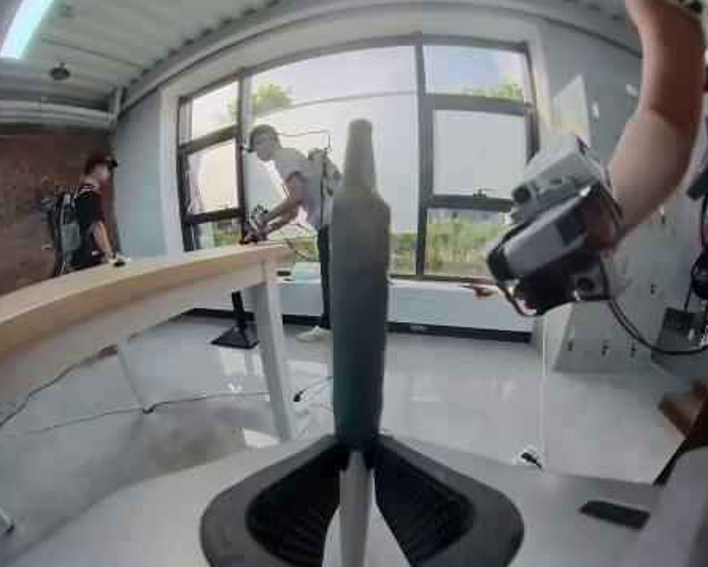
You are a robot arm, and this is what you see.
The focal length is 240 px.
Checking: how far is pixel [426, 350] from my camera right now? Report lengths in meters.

Around 1.499 m.

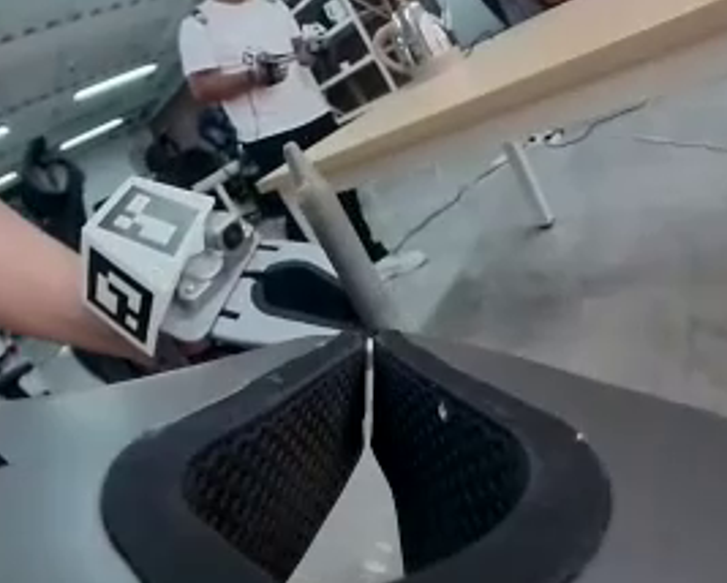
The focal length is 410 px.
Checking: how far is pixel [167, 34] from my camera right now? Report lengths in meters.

Around 3.909 m.

